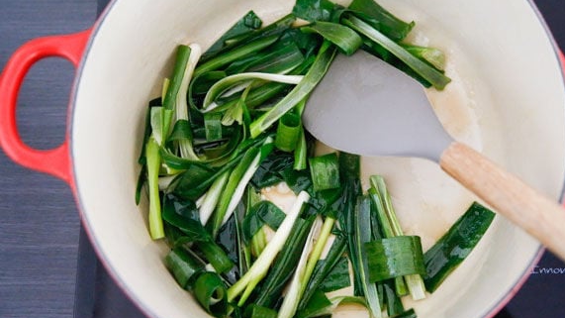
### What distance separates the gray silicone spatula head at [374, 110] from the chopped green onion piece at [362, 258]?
I'd say 8.2 centimetres.

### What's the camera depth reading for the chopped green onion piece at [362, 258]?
Roughly 50.9 centimetres from the viewpoint.

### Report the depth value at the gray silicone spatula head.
Approximately 50.0 centimetres.

